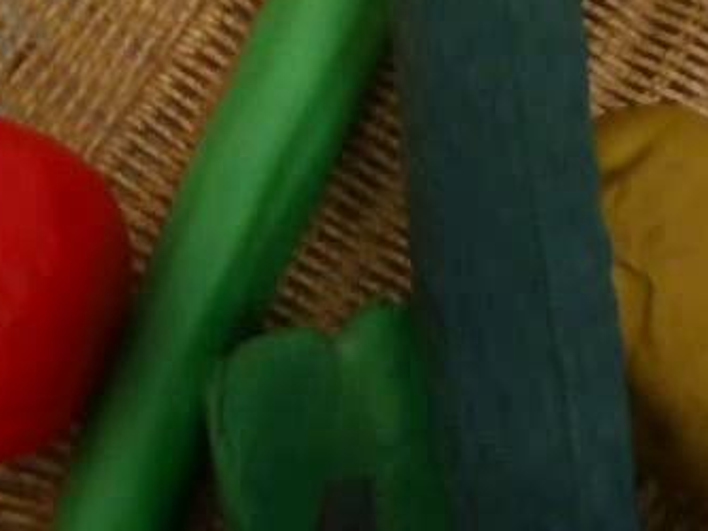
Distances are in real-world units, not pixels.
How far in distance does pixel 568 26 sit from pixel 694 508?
0.131 m

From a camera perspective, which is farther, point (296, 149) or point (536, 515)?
point (296, 149)

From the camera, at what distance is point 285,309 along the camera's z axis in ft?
1.115

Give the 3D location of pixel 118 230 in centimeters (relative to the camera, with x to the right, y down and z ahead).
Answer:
(-5.4, -0.8, 30.5)

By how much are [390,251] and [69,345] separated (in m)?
0.093

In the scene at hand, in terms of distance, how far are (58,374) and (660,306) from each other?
132 mm

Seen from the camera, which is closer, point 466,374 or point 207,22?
point 466,374

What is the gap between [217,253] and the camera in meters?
0.313

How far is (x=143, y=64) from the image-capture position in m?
0.365

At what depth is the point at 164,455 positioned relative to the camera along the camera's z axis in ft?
0.982

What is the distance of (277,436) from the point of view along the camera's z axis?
0.257 meters

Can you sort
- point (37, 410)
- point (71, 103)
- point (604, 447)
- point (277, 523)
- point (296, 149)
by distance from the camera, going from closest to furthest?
1. point (604, 447)
2. point (277, 523)
3. point (37, 410)
4. point (296, 149)
5. point (71, 103)

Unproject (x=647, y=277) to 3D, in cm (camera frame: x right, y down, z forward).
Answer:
(6.3, 0.2, 27.3)

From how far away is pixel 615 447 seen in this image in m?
0.204

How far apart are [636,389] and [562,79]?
0.078 m

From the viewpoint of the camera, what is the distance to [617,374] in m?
0.208

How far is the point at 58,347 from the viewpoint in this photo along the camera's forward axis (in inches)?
11.25

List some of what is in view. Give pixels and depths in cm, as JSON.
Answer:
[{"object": "cucumber", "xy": [511, 277], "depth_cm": 21.7}, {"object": "green pepper", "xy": [330, 436], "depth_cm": 25.6}]
